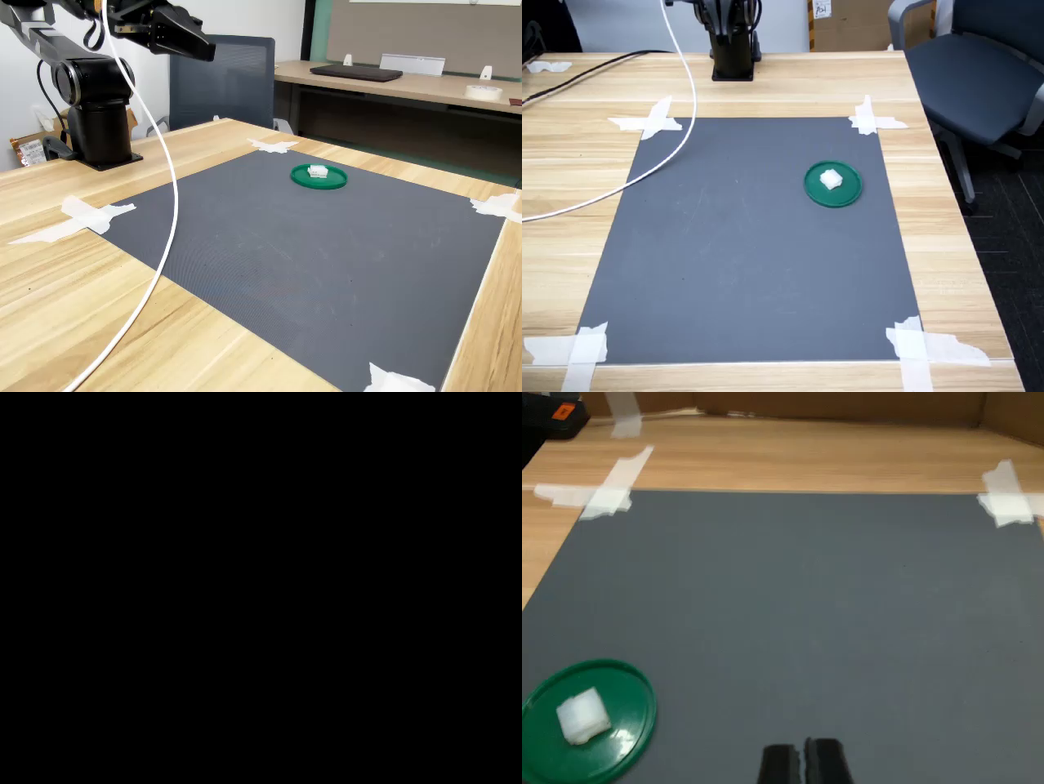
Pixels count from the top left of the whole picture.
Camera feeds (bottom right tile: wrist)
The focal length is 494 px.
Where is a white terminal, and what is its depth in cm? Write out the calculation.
Position in the image: (583, 716)
Endpoints: (573, 696), (591, 737)
Span in pixels = √((591 − 573)² + (737 − 696)²) = 45 px
Actual span ≈ 2.8 cm
Distance = focal length × actual span ÷ span in pixels = 494 × 2.8 ÷ 45 = 30.7 cm
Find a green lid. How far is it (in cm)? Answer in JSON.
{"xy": [624, 736], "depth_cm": 29.7}
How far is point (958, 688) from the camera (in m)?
0.312
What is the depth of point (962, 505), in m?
0.440
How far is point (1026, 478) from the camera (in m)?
0.462
